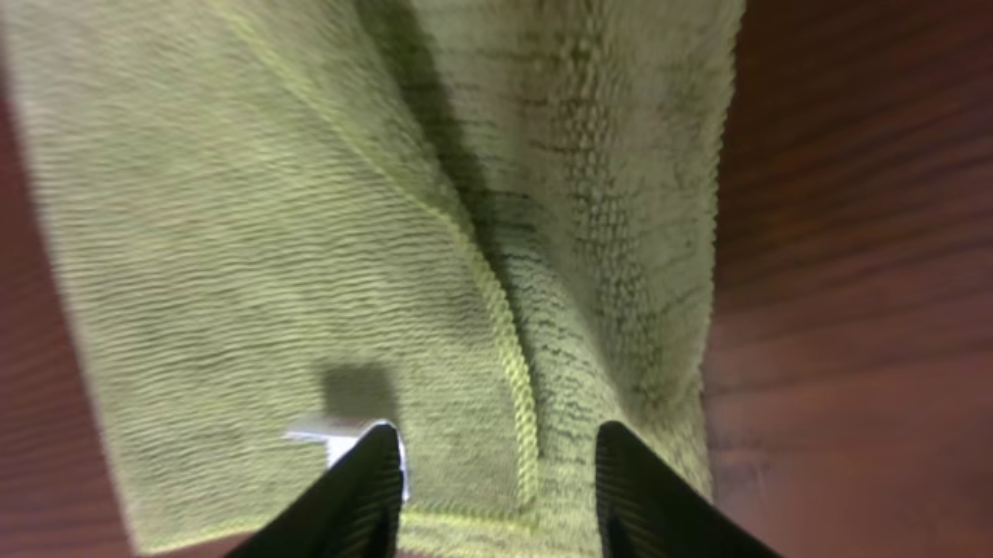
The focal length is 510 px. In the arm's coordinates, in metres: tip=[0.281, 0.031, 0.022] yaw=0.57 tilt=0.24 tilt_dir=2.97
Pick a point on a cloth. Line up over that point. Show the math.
Cloth: pixel (374, 192)
Spot straight below the gripper: (514, 385)
Offset right in the picture ~ -0.033 m
Offset up in the picture ~ 0.046 m
Picture right, in the arm's axes = (cos(yaw), sin(yaw)) = (cos(0.57), sin(0.57)) = (0.842, 0.540)
Picture up, in the arm's axes = (-sin(yaw), cos(yaw)) = (-0.540, 0.842)
Move = offset right * picture right + offset up * picture up = -0.033 * (0.842, 0.540) + 0.046 * (-0.540, 0.842) = (-0.053, 0.021) m
New position = tip + move = (0.281, 0.031) + (-0.053, 0.021) = (0.228, 0.052) m
Length of the move = sqrt((-0.053)**2 + 0.021**2) = 0.057 m
Lined up before the move (within 0.02 m)? 0.057 >= 0.02, so no
